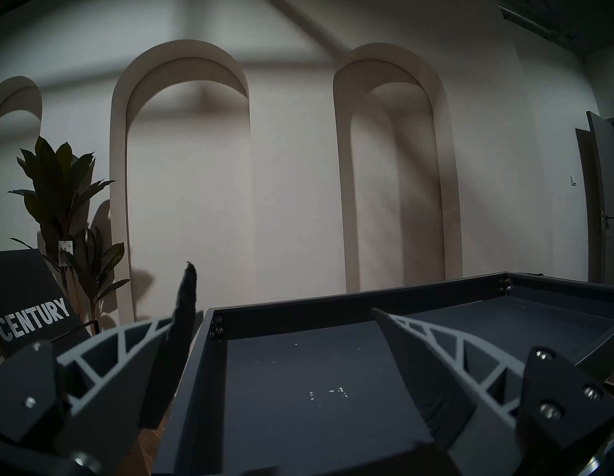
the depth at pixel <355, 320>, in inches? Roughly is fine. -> 19 inches
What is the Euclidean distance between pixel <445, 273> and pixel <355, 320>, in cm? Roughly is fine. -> 163 centimeters
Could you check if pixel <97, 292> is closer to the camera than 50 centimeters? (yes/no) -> No
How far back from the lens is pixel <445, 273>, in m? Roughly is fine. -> 1.85 meters
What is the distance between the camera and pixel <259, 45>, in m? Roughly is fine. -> 1.47 meters
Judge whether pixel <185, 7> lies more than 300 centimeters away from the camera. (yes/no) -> No
